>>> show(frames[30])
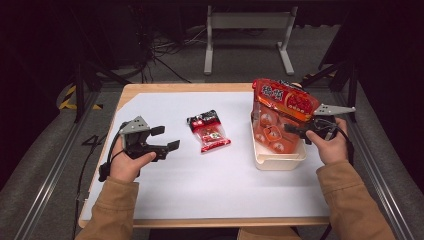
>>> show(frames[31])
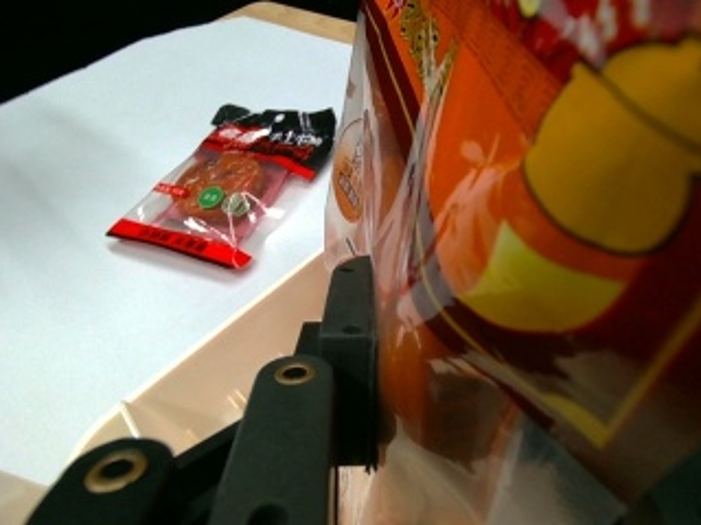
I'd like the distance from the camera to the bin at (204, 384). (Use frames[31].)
Approx. 20.1 cm.
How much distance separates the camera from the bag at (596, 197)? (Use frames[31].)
Approx. 4.0 cm.
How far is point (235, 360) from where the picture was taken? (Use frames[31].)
Approx. 20.7 cm.
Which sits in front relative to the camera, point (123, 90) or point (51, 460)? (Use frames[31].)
Point (51, 460).
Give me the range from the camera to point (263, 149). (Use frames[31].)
Approx. 35.8 cm.
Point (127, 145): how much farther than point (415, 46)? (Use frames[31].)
Approx. 34.3 cm.
